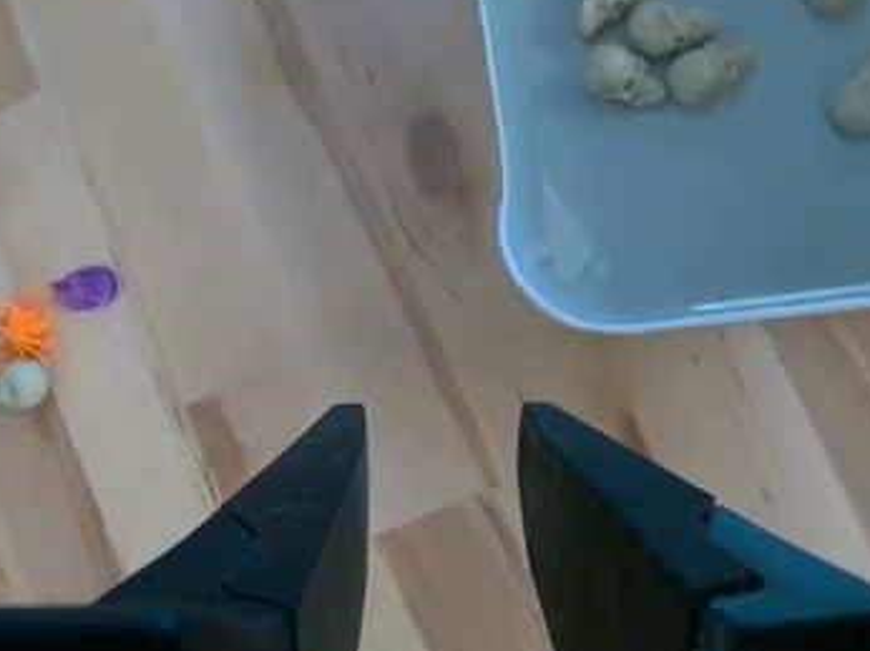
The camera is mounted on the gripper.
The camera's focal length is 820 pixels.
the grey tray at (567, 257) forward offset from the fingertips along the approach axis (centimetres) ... 14.0
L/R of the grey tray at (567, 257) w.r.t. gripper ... right
